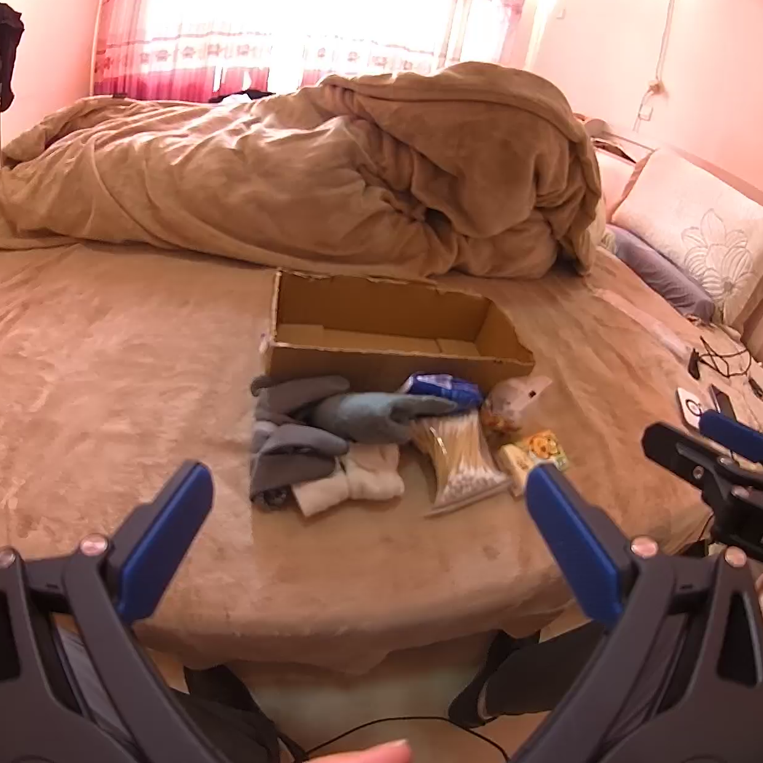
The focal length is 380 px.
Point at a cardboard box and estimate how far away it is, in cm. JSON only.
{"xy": [371, 331], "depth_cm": 43.1}
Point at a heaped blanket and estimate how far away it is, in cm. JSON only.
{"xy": [470, 167], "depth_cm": 44.2}
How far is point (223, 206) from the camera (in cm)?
46.9
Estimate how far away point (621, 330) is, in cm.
61.8
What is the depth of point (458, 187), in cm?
50.9
